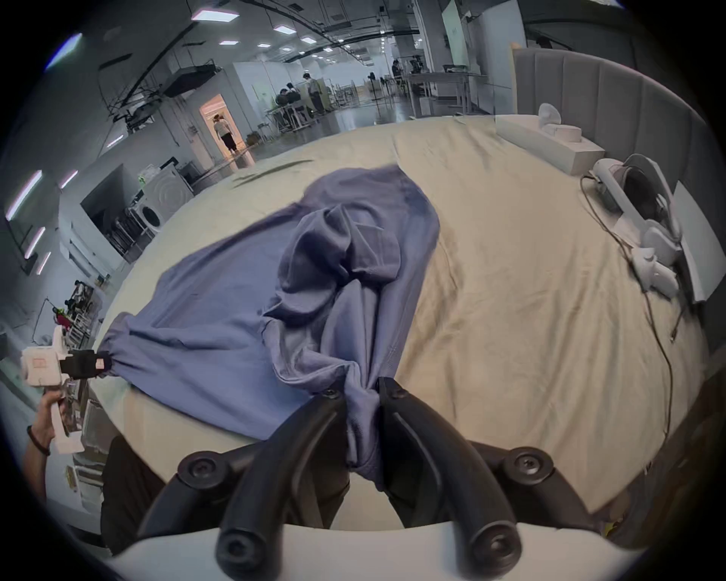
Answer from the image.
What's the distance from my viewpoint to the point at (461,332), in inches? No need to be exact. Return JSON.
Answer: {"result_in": 7}
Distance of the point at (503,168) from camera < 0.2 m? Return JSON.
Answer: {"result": false}
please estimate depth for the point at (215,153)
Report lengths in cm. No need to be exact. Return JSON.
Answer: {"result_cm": 504}
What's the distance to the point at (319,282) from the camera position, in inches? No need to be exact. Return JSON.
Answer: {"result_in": 8}
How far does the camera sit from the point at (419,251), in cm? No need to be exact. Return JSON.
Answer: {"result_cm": 22}
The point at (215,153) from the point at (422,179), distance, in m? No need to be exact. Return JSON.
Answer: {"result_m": 8.10}
